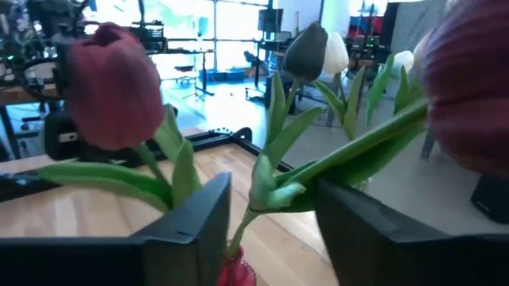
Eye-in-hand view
The distance separating the green leaf at pixel (276, 149) from the fingertips is 10 centimetres.
